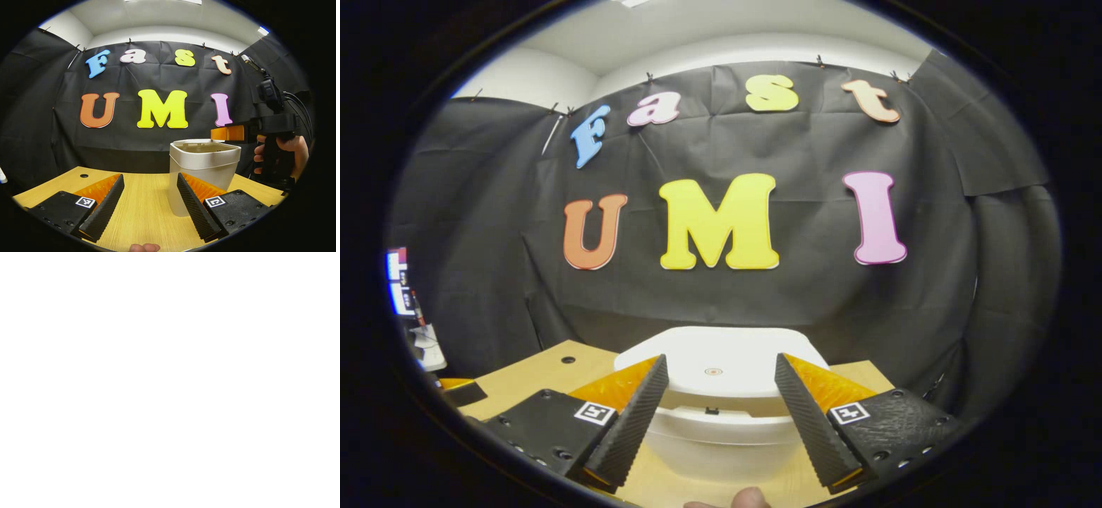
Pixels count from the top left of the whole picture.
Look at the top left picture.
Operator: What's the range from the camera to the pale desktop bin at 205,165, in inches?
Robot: 8.2 in.
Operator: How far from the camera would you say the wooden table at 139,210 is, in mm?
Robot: 268 mm.
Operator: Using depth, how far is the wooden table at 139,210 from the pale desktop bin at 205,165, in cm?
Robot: 29.4 cm.
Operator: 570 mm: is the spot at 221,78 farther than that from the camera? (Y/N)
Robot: Y.
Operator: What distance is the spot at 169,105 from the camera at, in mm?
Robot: 688 mm.
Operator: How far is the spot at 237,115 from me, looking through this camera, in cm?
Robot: 76.6 cm.
